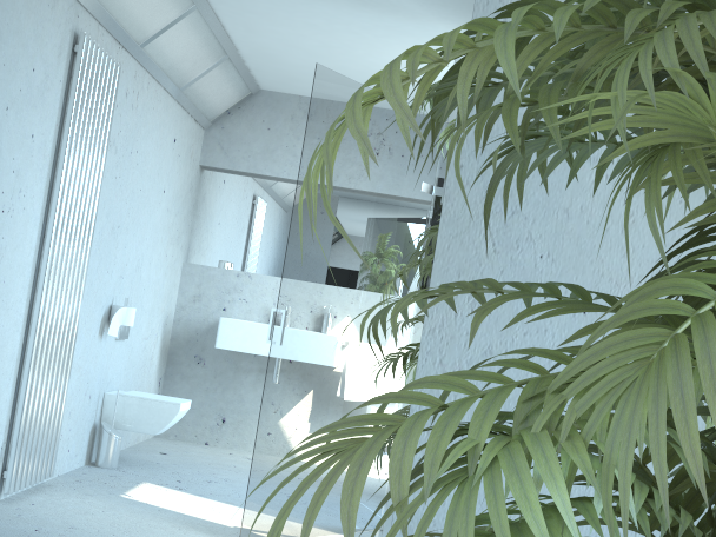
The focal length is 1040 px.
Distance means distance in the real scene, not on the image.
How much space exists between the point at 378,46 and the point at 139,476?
0.92 meters

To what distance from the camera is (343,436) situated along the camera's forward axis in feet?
2.44

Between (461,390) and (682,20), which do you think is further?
(461,390)

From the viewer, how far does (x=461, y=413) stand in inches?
28.0

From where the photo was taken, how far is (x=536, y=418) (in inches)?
28.2

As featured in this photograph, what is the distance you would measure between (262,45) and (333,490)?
0.85m

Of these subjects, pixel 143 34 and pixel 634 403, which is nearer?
pixel 634 403

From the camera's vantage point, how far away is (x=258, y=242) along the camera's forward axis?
6.46 feet

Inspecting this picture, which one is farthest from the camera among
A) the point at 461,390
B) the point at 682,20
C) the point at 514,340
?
the point at 514,340

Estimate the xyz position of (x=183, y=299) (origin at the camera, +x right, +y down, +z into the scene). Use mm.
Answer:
(-328, 59, 1967)

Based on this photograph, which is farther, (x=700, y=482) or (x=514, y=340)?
(x=514, y=340)

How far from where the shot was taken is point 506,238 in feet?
6.33

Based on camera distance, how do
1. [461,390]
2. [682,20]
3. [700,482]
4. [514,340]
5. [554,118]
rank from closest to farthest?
1. [700,482]
2. [682,20]
3. [461,390]
4. [554,118]
5. [514,340]

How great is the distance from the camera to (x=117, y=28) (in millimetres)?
2005

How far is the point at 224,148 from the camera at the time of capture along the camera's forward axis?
1982 millimetres

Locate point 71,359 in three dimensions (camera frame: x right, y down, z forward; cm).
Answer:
(-54, 17, 197)

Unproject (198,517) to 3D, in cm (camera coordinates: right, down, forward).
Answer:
(-30, 46, 194)

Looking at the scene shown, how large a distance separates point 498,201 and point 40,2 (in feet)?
3.10

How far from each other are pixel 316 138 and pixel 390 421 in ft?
4.21

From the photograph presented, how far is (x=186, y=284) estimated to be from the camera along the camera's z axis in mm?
1969

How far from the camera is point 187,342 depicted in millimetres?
1962

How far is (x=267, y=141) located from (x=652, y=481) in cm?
126

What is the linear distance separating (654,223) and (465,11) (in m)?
1.28
